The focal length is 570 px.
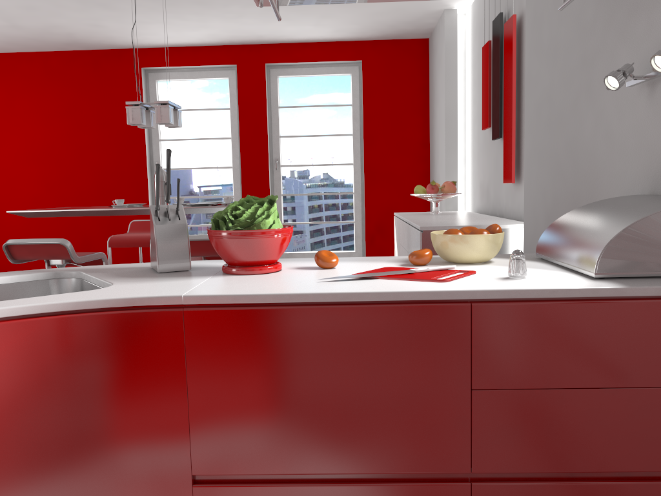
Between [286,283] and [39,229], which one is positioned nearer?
[286,283]

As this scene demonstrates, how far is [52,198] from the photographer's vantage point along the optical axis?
6152 mm

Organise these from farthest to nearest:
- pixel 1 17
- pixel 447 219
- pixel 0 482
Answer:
pixel 1 17 > pixel 447 219 > pixel 0 482

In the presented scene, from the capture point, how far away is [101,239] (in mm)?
6180

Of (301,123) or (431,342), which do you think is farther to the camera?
(301,123)

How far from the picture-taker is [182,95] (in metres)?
6.12

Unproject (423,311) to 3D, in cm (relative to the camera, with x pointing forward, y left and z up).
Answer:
(119, -19, -13)

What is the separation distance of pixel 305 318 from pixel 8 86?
243 inches

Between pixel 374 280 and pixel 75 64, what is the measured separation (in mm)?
5787

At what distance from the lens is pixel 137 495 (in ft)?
4.05

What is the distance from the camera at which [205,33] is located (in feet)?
17.9

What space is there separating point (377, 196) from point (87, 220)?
10.3 ft

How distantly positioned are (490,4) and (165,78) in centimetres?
350

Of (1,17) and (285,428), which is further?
(1,17)

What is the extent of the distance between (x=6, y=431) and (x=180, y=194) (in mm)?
5276

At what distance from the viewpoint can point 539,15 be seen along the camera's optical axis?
8.19 feet

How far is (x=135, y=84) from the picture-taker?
19.7 feet

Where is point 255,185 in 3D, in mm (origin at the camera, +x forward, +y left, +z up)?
(6064, 797, 667)

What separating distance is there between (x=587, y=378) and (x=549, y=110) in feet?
5.05

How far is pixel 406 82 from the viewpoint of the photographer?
19.4ft

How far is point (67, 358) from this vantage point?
1.17m

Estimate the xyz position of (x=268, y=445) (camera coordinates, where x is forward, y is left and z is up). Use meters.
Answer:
(1.23, 0.13, -0.42)

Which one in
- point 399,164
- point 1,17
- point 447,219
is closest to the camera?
point 447,219
